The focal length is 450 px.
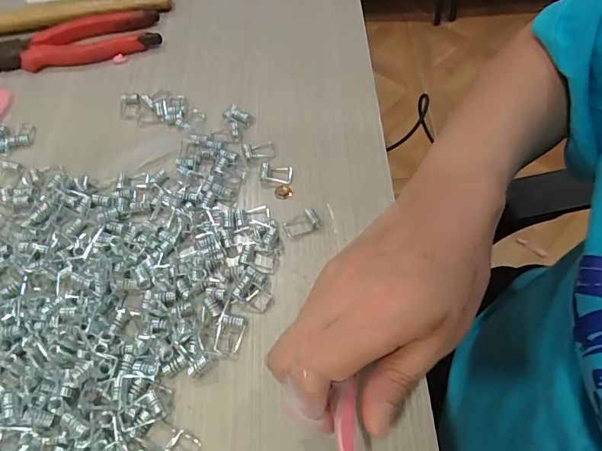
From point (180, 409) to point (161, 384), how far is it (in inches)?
0.66

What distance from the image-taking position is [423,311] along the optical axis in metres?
0.188

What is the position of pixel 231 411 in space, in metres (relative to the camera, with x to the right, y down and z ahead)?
(-0.036, 0.097, 0.236)

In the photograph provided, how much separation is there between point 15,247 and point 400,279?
0.804 ft

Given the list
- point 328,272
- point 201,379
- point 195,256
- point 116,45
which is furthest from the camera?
point 116,45

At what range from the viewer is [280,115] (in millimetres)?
350

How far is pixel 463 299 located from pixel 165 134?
0.785 feet

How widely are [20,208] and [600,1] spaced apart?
1.309ft

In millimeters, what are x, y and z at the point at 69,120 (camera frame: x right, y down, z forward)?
(-180, -81, 352)

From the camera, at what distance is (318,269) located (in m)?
0.277

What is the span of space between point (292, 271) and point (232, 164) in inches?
3.62

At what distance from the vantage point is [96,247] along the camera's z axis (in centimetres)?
28.1

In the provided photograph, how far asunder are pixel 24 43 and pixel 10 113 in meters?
0.082

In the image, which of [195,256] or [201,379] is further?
[195,256]

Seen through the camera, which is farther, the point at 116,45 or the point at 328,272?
the point at 116,45

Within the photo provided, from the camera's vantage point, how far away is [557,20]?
0.294m

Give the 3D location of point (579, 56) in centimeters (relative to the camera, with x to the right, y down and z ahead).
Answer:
(17.4, -10.5, 28.2)

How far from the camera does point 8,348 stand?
253 mm

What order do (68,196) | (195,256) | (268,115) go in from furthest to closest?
(268,115) > (68,196) > (195,256)

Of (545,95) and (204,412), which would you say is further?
(545,95)

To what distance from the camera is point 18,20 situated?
1.352 ft

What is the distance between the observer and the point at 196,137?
0.326 metres

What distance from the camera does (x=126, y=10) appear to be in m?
0.401
